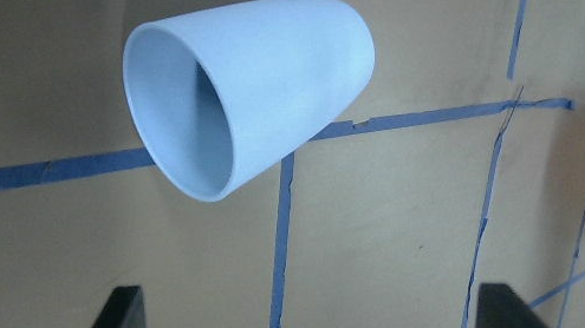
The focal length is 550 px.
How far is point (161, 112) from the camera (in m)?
0.254
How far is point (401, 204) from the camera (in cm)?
41.9
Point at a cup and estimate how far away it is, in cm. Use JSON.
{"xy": [232, 85], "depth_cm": 20.4}
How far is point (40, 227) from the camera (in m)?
0.249
